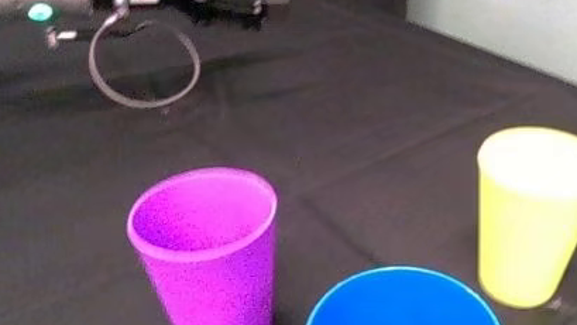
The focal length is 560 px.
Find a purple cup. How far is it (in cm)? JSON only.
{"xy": [201, 228], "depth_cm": 27.8}
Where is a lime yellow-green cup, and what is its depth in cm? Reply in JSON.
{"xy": [543, 175], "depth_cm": 27.1}
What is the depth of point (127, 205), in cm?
38.3
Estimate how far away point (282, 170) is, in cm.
42.2
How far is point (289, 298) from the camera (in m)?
0.311
